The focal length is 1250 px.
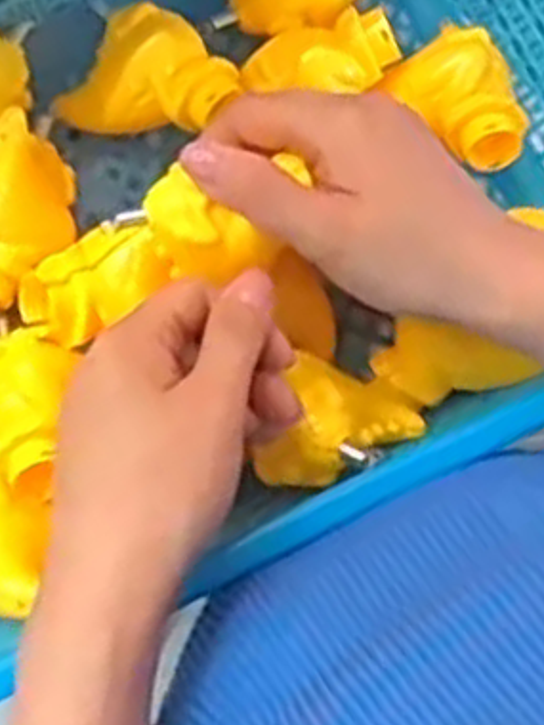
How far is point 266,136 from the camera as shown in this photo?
0.439 metres

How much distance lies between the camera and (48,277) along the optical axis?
465mm

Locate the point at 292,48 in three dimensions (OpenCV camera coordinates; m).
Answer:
(0.009, -0.128, 0.501)

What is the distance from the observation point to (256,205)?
16.59 inches

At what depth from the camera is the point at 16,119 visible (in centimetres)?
45.7

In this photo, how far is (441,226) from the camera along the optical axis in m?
0.428

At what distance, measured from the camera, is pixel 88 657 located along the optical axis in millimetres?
361

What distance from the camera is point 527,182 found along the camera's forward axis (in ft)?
1.791

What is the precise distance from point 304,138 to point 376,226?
0.042 metres

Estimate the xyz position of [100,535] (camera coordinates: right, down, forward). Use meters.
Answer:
(-0.051, 0.051, 0.374)

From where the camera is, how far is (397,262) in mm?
420

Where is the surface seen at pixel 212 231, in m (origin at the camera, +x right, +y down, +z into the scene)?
(-0.021, -0.045, 0.429)

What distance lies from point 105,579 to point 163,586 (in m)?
0.017

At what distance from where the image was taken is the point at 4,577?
17.04 inches
